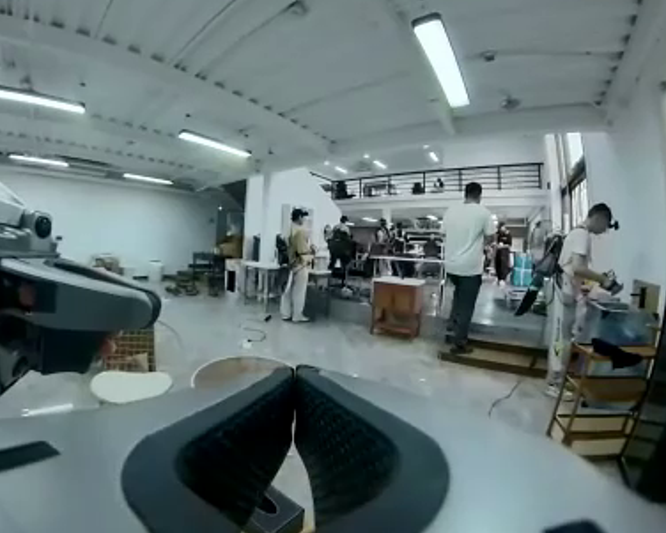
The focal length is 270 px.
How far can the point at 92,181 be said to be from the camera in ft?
13.050

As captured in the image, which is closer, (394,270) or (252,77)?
(252,77)

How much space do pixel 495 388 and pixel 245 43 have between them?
3.725 meters

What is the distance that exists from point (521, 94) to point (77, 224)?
7441 millimetres

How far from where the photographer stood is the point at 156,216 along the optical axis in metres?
5.060

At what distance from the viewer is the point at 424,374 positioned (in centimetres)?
253.2

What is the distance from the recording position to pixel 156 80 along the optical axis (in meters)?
1.789

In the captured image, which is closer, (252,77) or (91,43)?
(91,43)

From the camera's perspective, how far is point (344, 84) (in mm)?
2419

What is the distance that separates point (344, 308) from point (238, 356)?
9.398 ft

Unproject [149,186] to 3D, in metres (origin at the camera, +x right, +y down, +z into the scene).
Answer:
(-3.992, -1.682, 4.847)

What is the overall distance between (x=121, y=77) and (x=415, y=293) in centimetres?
421.0

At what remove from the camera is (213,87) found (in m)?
2.277

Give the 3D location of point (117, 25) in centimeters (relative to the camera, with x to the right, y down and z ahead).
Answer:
(-164.8, -186.4, 117.6)

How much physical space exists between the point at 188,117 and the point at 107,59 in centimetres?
163.2

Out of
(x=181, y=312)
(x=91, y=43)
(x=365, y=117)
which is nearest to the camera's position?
(x=91, y=43)

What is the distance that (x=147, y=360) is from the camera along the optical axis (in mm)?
1983

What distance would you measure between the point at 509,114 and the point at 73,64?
15.751ft

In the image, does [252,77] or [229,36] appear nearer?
[229,36]

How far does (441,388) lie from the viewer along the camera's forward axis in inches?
88.66

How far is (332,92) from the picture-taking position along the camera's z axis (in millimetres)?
2593

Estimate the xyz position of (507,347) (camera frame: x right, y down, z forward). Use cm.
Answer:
(197.4, 94.7, 278.8)

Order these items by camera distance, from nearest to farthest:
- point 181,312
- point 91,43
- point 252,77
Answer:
point 91,43
point 252,77
point 181,312
